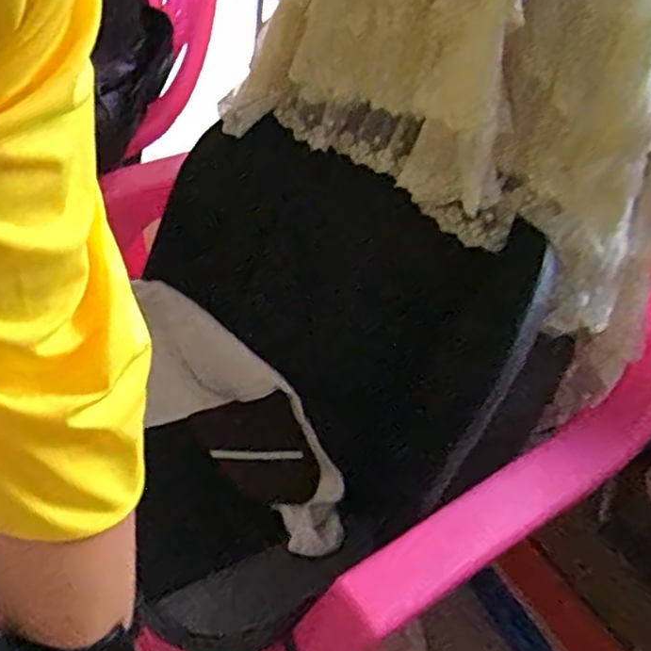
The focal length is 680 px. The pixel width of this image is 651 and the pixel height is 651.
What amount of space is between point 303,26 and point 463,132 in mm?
192

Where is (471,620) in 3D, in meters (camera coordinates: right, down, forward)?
(0.207, 0.430, 1.073)

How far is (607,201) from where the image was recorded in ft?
1.805

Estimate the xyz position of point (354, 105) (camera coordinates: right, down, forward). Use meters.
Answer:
(0.026, -0.212, 0.644)

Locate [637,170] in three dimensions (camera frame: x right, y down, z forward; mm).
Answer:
(238, -123, 555)

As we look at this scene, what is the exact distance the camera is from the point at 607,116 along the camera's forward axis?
1.761 feet

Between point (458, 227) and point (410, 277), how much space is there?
0.074 metres

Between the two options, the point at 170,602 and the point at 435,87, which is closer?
the point at 435,87

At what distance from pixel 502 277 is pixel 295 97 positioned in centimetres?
26.9

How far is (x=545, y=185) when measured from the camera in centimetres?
56.0

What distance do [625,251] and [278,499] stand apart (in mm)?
405

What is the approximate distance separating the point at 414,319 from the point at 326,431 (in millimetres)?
160

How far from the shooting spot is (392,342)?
70.0 centimetres

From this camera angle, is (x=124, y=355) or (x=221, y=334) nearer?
(x=124, y=355)

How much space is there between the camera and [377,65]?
586mm

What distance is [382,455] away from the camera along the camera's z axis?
0.711 metres

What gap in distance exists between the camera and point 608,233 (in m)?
0.545

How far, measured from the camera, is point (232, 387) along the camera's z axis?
2.451ft

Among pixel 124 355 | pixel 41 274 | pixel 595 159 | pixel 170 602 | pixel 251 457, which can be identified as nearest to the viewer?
pixel 41 274

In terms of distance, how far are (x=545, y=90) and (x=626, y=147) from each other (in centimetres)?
8.1

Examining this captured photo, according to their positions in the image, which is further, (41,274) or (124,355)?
(124,355)

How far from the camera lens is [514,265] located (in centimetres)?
57.8

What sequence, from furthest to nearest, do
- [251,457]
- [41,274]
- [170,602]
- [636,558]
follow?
[636,558] → [251,457] → [170,602] → [41,274]
